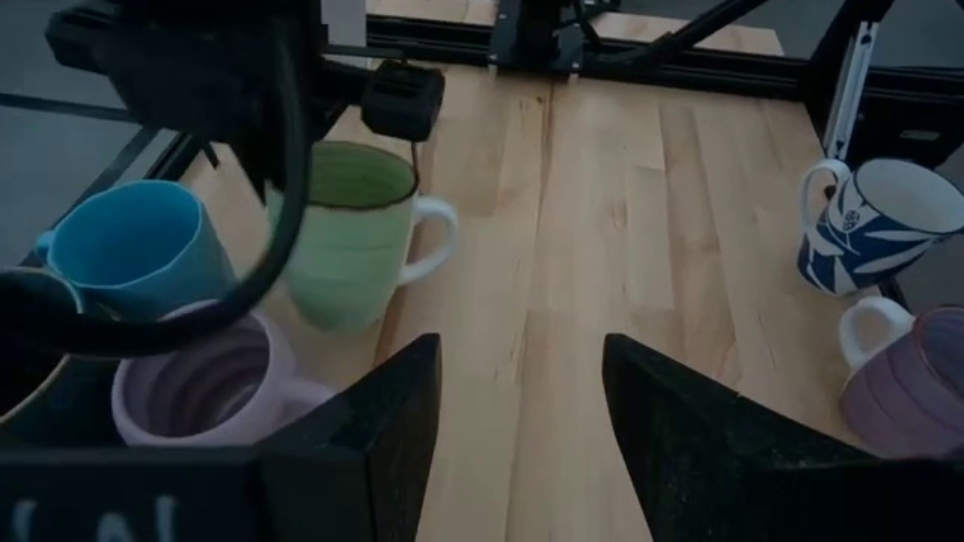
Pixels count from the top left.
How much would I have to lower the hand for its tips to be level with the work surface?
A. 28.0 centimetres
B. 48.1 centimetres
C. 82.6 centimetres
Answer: A
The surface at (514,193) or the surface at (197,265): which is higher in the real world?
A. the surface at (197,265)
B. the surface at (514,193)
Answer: A
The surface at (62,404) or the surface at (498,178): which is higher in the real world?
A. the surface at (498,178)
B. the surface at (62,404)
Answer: B
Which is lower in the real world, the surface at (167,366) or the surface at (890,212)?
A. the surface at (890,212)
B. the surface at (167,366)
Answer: A
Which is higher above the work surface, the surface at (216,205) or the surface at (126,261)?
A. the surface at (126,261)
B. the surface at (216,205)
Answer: A
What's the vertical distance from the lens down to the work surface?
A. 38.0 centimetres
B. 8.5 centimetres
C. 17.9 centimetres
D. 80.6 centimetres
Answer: A
